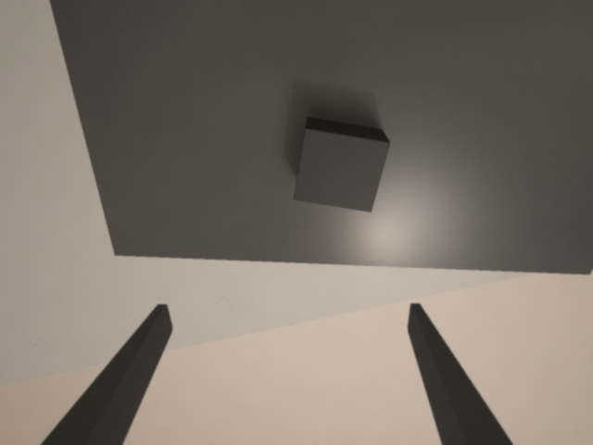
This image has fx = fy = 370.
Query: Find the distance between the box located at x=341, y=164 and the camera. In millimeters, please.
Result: The depth is 392mm.
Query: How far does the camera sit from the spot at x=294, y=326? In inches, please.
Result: Roughly 59.0in.
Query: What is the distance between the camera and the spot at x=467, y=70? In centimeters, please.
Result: The spot at x=467, y=70 sits about 39.8cm away.
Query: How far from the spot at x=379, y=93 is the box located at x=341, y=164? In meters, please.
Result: Close to 0.097m.
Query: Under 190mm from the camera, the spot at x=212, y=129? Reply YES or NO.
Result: NO.
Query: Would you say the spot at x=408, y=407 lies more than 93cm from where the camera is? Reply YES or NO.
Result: YES.
